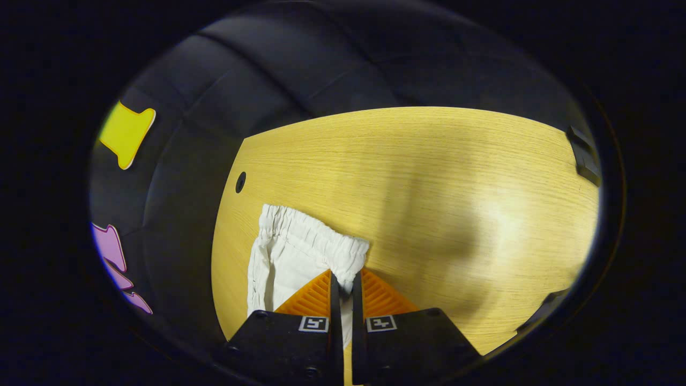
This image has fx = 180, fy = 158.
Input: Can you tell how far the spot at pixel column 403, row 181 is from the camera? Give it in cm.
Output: About 14.6 centimeters.
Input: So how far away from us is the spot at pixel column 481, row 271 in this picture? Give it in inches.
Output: Somewhere near 3.4 inches.
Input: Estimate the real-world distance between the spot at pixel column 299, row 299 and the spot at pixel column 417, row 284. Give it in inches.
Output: Straight line: 3.5 inches.
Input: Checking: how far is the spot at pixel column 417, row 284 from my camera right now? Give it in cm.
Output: The spot at pixel column 417, row 284 sits about 11.1 centimeters away.
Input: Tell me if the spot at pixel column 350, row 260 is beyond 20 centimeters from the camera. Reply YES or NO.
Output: NO
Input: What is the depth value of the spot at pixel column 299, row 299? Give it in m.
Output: I'd say 0.087 meters.
